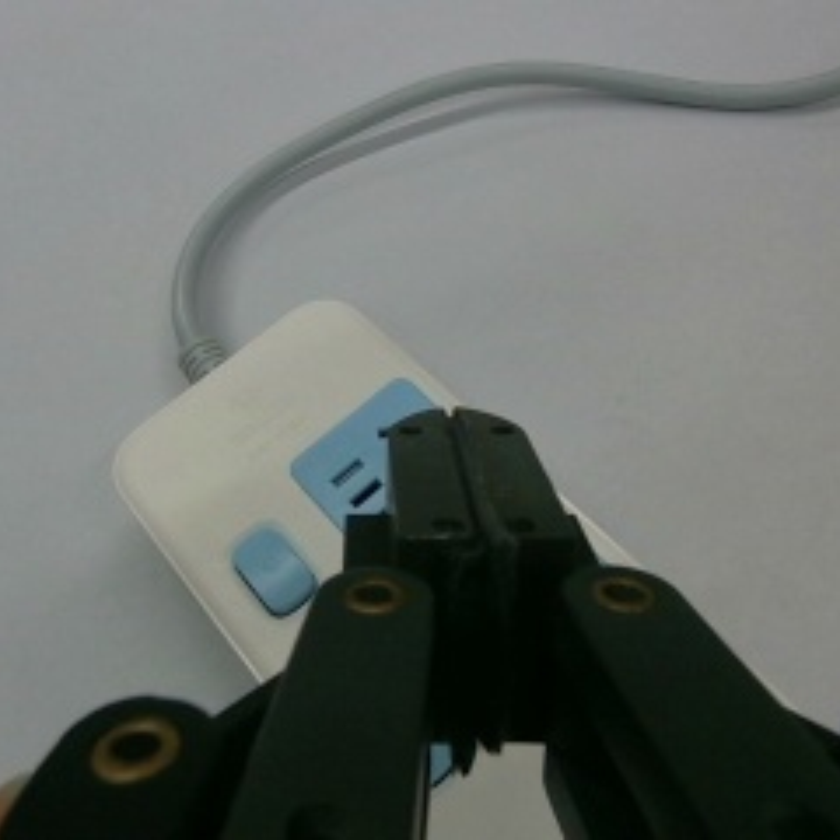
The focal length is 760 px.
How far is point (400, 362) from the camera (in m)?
0.176
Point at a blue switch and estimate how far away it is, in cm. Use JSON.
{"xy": [271, 565], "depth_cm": 15.5}
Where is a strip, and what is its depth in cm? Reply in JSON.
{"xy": [225, 460], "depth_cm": 16.9}
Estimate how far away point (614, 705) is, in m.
0.061
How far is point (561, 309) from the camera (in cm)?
21.4
